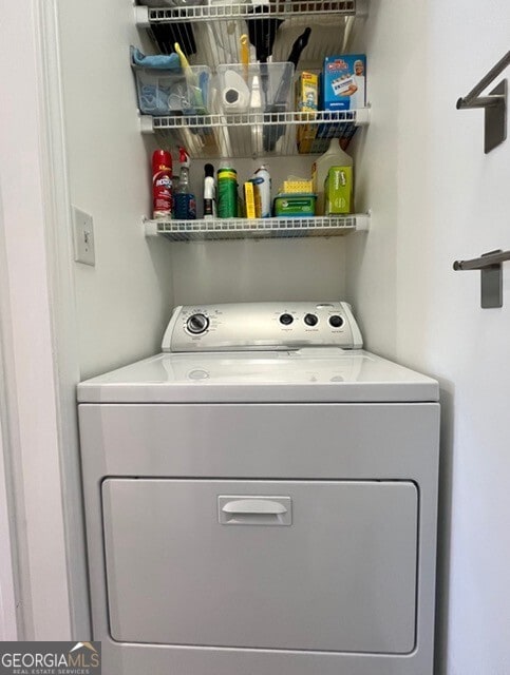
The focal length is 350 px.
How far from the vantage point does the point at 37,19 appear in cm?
66

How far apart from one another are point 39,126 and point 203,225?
0.62 metres

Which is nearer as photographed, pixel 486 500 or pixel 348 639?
pixel 486 500

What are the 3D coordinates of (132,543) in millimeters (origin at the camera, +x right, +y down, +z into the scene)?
(-267, 450, 757)

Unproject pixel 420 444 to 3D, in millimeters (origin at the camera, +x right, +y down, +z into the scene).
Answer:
(331, 214, 693)

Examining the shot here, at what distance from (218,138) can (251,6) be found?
404 mm

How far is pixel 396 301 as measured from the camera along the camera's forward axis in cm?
100

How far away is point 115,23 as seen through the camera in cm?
101

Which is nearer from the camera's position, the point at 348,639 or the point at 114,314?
the point at 348,639

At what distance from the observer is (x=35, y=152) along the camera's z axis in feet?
2.24

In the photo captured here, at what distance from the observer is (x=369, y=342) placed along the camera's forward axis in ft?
4.21

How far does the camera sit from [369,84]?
1203 mm

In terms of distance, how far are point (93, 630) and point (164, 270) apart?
1163 mm

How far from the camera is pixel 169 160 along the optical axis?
1.29m

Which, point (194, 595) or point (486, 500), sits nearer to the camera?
point (486, 500)

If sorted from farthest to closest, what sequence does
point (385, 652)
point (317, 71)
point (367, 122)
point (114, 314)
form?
point (317, 71) → point (367, 122) → point (114, 314) → point (385, 652)

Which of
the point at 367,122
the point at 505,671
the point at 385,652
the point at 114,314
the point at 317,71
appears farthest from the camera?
the point at 317,71

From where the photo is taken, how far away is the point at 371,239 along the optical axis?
3.97 feet

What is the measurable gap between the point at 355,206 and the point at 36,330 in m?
1.20

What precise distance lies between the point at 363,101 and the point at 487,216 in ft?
2.95

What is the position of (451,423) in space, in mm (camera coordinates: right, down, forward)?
(407, 178, 720)

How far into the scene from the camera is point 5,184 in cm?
69

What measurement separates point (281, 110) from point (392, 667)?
5.26 ft
